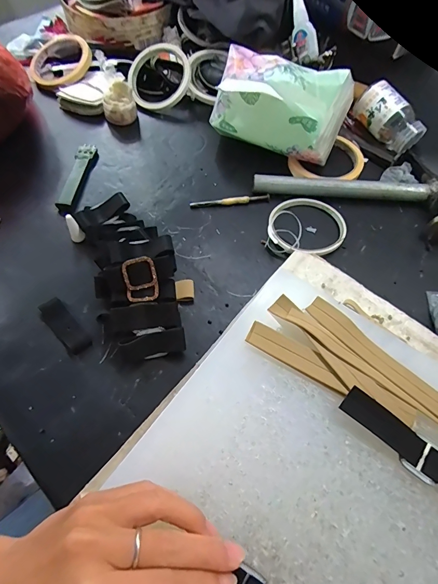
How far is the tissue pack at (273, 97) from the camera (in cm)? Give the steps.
Edge pixels: (217, 86), (343, 121)
True span across the line of sight ≈ 15.8 cm
Apparent span = sqrt((343 - 217)^2 + (121 - 86)^2) = 131 px
Focal length ≈ 350 px
Depth = focal length * true span / apparent span = 350 * 15.8 / 131 = 42.2 cm
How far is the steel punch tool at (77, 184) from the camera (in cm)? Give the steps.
Edge pixels: (92, 144), (62, 215)
True span across the line of sight ≈ 9.3 cm
Apparent span = sqrt((92 - 62)^2 + (215 - 144)^2) = 77 px
Depth = focal length * true span / apparent span = 350 * 9.3 / 77 = 42.3 cm
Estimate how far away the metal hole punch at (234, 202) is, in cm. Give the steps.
Edge pixels: (189, 206), (269, 197)
True span across the line of sight ≈ 9.5 cm
Apparent span = sqrt((269 - 189)^2 + (206 - 197)^2) = 81 px
Depth = focal length * true span / apparent span = 350 * 9.5 / 81 = 41.0 cm
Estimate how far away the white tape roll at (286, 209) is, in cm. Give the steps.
Edge pixels: (266, 228), (347, 228)
True span across the line of sight ≈ 8.9 cm
Apparent span = 347 - 266 = 81 px
Depth = focal length * true span / apparent span = 350 * 8.9 / 81 = 38.5 cm
